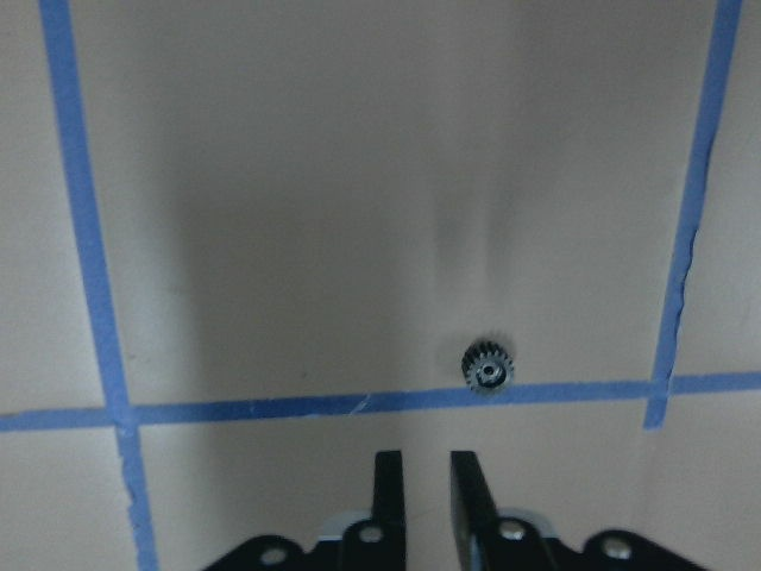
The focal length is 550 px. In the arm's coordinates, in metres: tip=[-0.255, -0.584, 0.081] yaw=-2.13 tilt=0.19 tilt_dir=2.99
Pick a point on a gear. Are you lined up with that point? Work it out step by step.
Gear: pixel (488, 363)
Where the gripper would land: (397, 362)
Gap right in the image ≈ 0.038 m
Gap up in the image ≈ 0.001 m
Image right, in the arm's axes = (cos(yaw), sin(yaw)) = (cos(-2.13), sin(-2.13)) = (-0.531, -0.848)
Image up, in the arm's axes = (-sin(yaw), cos(yaw)) = (0.848, -0.531)
Move = gap right * image right + gap up * image up = 0.038 * (-0.531, -0.848) + 0.001 * (0.848, -0.531) = (-0.019, -0.033) m
Target = tip + move = (-0.255, -0.584) + (-0.019, -0.033) = (-0.274, -0.617) m
Length of the move = sqrt((-0.019)^2 + (-0.033)^2) = 0.038 m
Lined up (within 0.02 m)? 0.038 >= 0.02, so no
